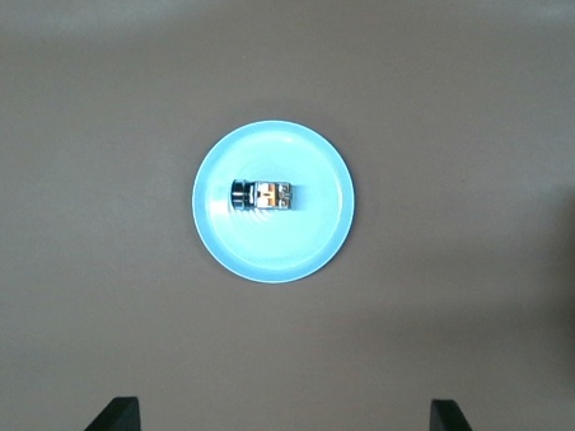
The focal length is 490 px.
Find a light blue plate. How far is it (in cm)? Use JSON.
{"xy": [274, 247], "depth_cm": 58.1}
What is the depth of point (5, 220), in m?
0.590
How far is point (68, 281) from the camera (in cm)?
59.1
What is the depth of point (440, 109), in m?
0.577
